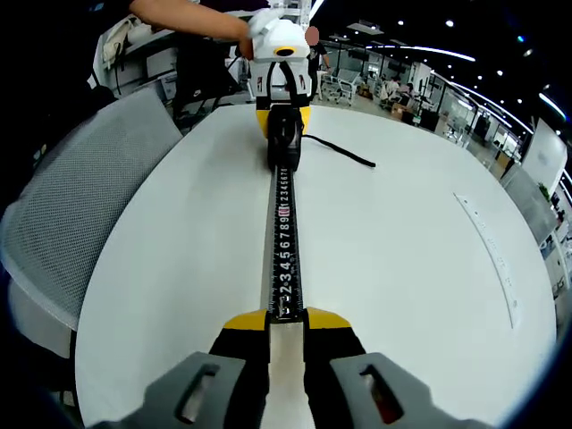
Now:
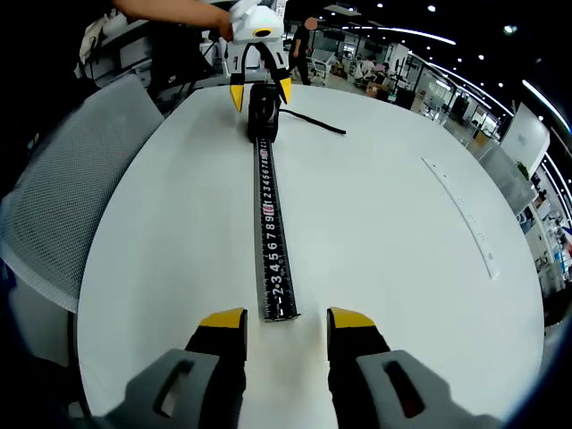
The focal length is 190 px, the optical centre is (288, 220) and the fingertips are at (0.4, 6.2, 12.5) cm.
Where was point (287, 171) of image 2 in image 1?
[307, 199]
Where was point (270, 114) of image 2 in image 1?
[291, 138]
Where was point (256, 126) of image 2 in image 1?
[275, 153]
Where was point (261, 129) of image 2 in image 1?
[282, 156]
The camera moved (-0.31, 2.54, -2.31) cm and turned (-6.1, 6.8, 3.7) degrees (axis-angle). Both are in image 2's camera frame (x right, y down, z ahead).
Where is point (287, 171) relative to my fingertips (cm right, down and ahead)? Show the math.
Match in image 1: (307, 199)
Lens distortion: too large to triangulate
Estimated depth ≈ 24.1 cm
Right of the camera ≈ -0.2 cm
Down from the camera ≈ -6.5 cm
From the fingertips = (right, down, depth) − fingertips = (-0.2, -6.5, 24.1) − (0.4, 6.2, 12.5) = (-0.6, -12.7, 11.6) cm
Between the fingers? no
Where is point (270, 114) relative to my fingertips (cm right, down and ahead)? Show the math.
Match in image 1: (291, 138)
Lens distortion: too large to triangulate
Estimated depth ≈ 24.3 cm
Right of the camera ≈ -2.7 cm
Down from the camera ≈ -15.4 cm
From the fingertips = (right, down, depth) − fingertips = (-2.7, -15.4, 24.3) − (0.4, 6.2, 12.5) = (-3.1, -21.6, 11.8) cm
Between the fingers? no
